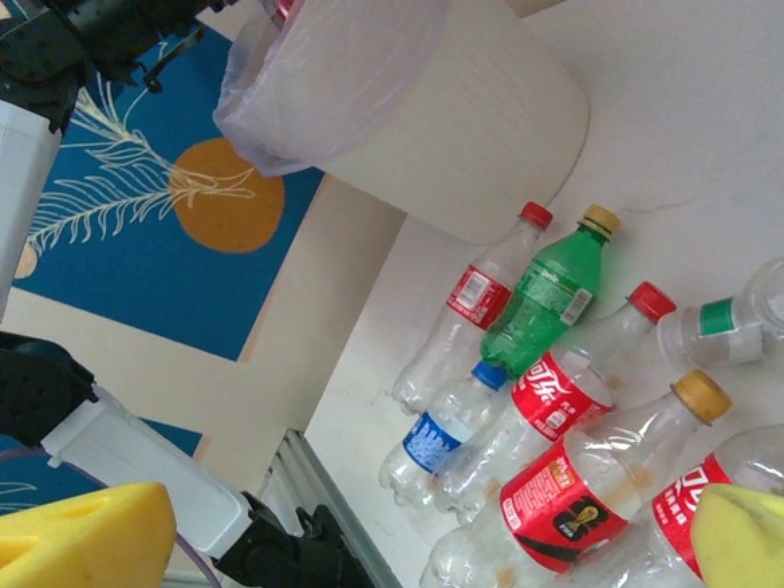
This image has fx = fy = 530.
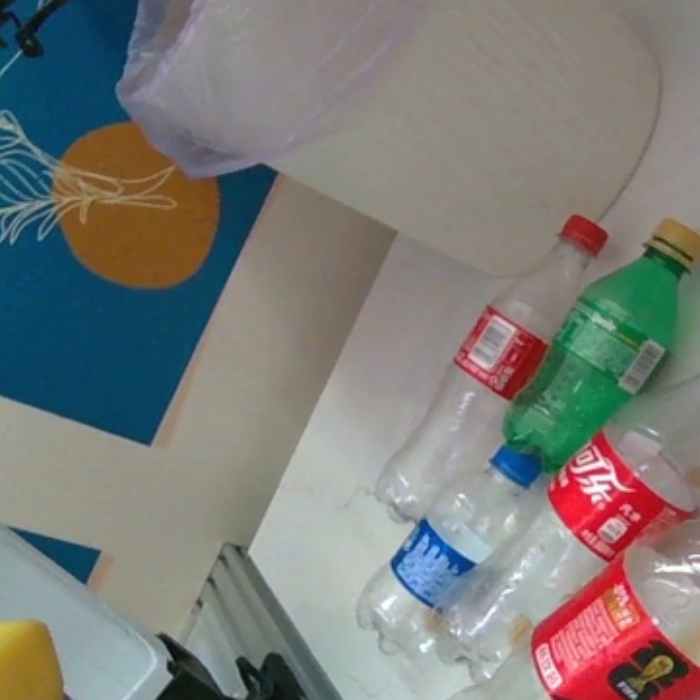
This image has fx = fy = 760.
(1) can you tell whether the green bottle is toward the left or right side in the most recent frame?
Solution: right
